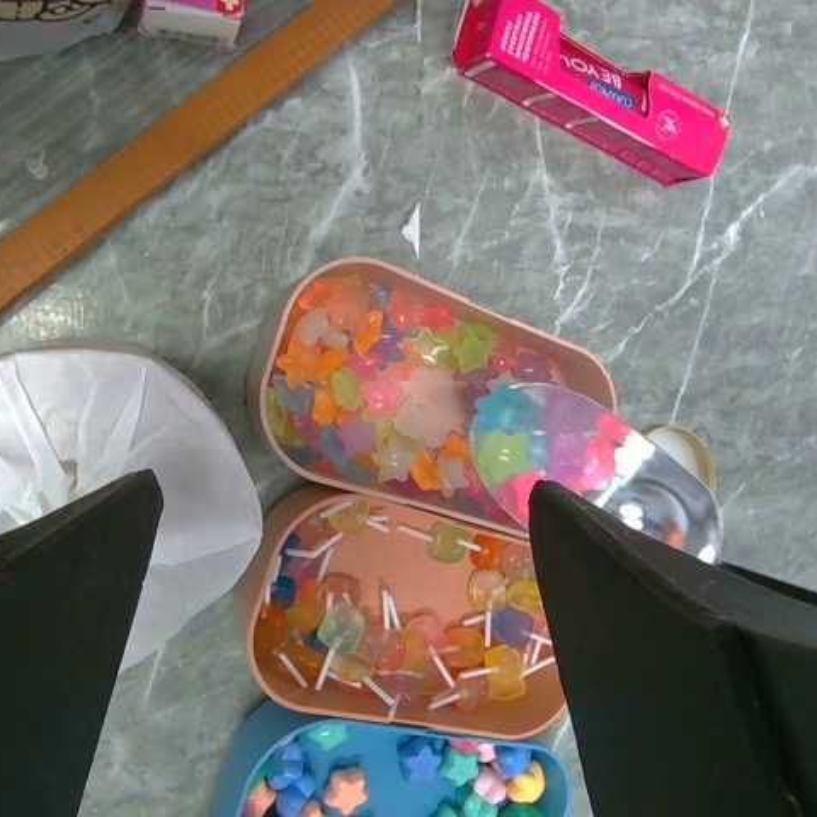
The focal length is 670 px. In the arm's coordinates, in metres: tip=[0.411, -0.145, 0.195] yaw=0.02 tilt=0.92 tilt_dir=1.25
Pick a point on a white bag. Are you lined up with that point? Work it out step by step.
White bag: at (38, 426)
Spot straight below the gripper: (202, 436)
Error right in the image ≈ -0.065 m
Error up in the image ≈ 0.011 m
Image right, in the arm's axes = (cos(yaw), sin(yaw)) = (cos(0.02), sin(0.02)) = (1.000, 0.020)
Image up, in the arm's axes = (-sin(yaw), cos(yaw)) = (-0.020, 1.000)
Move = error right × image right + error up × image up = -0.065 × (1.000, 0.020) + 0.011 × (-0.020, 1.000) = (-0.065, 0.010) m
New position = tip + move = (0.411, -0.145) + (-0.065, 0.010) = (0.346, -0.135) m
Distance to move = √((-0.065)² + 0.010²) = 0.066 m
Lined up (within 0.02 m)? 0.066 ≥ 0.02, so no
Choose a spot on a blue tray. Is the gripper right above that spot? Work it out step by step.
Blue tray: at (273, 724)
Spot straight below the gripper: (202, 436)
Error right in the image ≈ 0.028 m
Error up in the image ≈ -0.133 m
Image right, in the arm's axes = (cos(yaw), sin(yaw)) = (cos(0.02), sin(0.02)) = (1.000, 0.020)
Image up, in the arm's axes = (-sin(yaw), cos(yaw)) = (-0.020, 1.000)
Move = error right × image right + error up × image up = 0.028 × (1.000, 0.020) + (-0.133) × (-0.020, 1.000) = (0.031, -0.132) m
New position = tip + move = (0.411, -0.145) + (0.031, -0.132) = (0.442, -0.277) m
Distance to move = √(0.031² + (-0.132)²) = 0.136 m
Lined up (within 0.02 m)? 0.136 ≥ 0.02, so no
